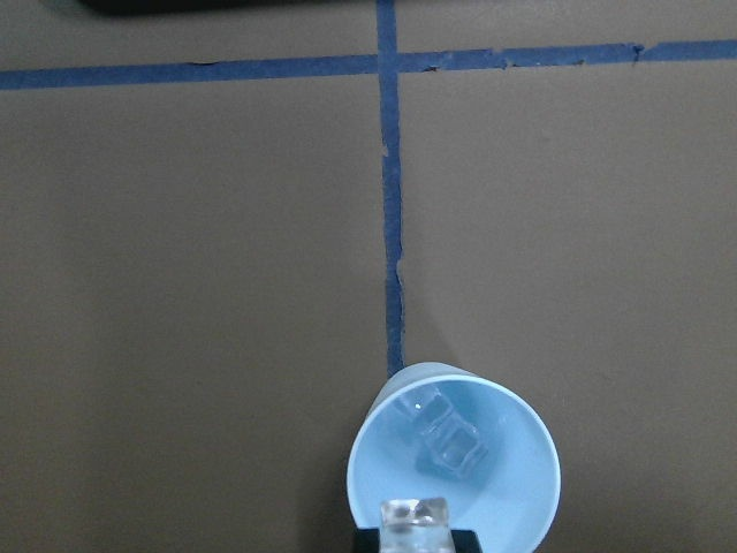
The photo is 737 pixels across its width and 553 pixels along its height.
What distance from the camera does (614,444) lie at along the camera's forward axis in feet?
0.90

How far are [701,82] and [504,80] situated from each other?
0.10 metres

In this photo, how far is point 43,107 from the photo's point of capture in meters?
0.28

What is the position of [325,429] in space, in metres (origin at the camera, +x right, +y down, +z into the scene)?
(-0.023, 0.081, 0.278)

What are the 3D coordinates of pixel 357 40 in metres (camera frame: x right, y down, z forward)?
(-0.006, -0.120, 0.273)

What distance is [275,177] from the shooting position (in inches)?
10.83

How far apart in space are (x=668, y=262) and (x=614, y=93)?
0.09 metres

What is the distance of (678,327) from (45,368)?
330 millimetres

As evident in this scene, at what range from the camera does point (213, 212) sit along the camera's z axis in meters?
0.28

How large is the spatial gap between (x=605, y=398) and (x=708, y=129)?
0.482 feet

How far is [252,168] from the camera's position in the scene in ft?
0.90

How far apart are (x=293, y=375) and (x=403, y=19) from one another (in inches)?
7.55

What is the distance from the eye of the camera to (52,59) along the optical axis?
27.6cm

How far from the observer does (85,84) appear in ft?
0.91

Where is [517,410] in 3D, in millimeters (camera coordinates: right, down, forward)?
(57, 53, 207)

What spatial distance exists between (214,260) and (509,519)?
0.18 metres

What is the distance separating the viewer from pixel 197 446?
279 mm

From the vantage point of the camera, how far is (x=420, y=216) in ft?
0.90
